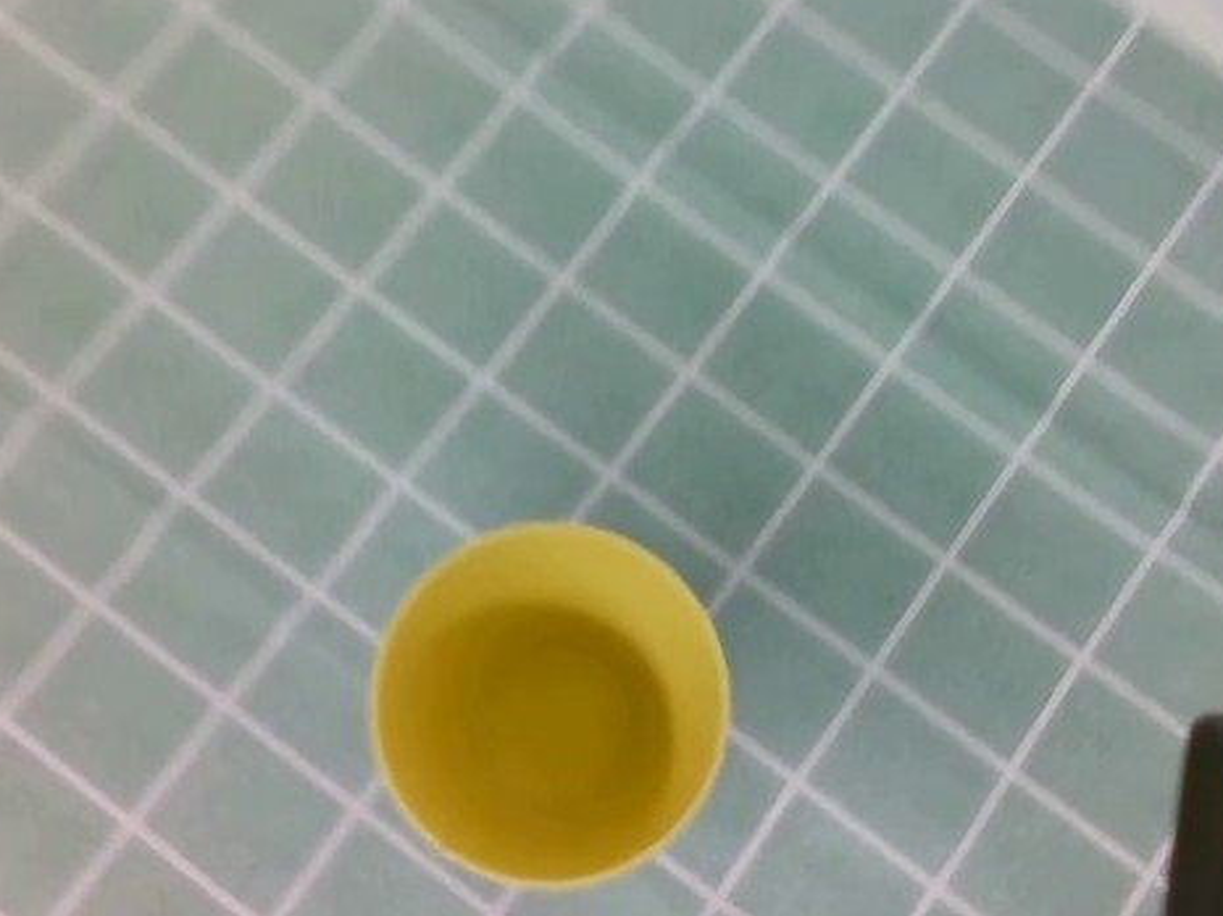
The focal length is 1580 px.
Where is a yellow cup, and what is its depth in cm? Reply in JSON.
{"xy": [551, 704], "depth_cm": 43.0}
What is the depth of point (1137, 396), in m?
0.496
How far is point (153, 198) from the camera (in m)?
0.490
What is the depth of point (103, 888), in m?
0.439
